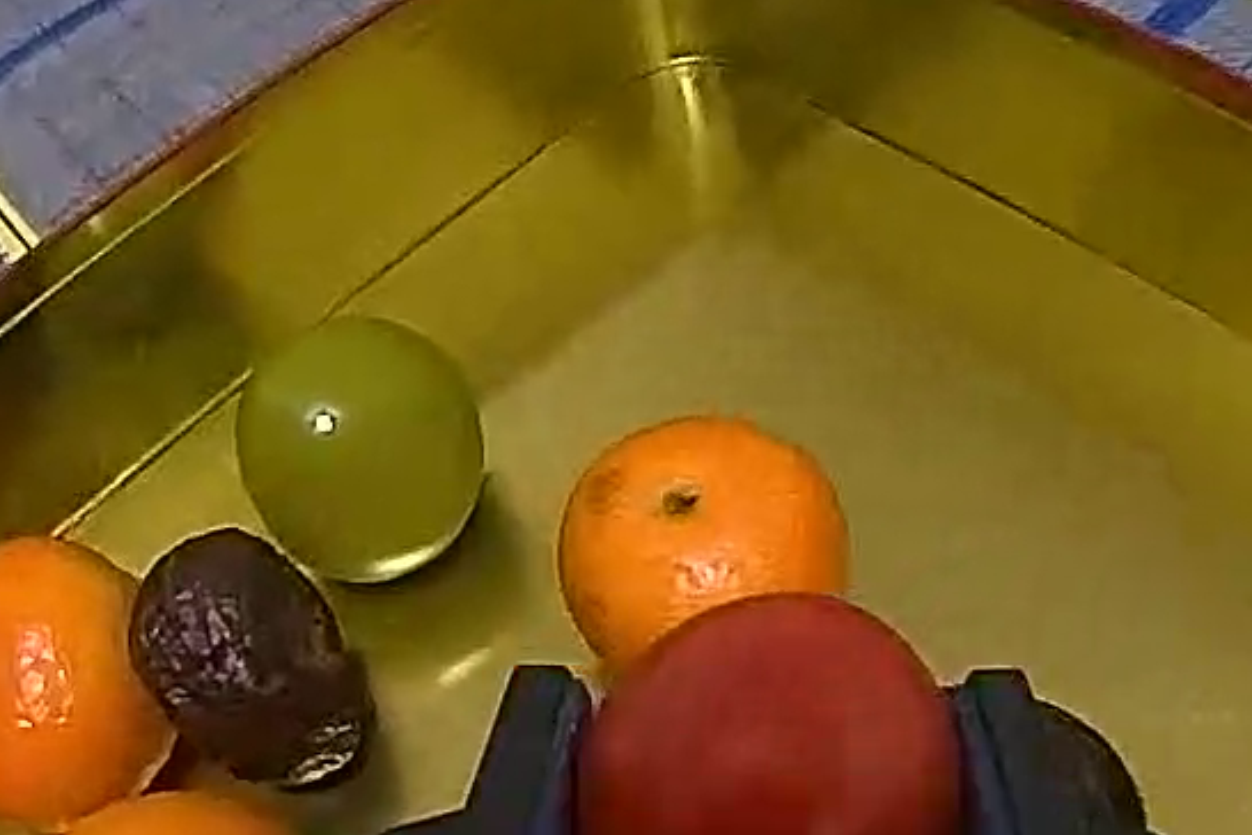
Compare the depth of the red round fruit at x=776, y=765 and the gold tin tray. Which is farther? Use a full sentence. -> Of the red round fruit at x=776, y=765 and the gold tin tray, the one sitting further away is the gold tin tray.
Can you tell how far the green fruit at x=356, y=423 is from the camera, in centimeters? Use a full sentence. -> Measured from the camera, the green fruit at x=356, y=423 is 18.2 centimeters away.
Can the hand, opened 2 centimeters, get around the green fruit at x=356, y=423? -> no
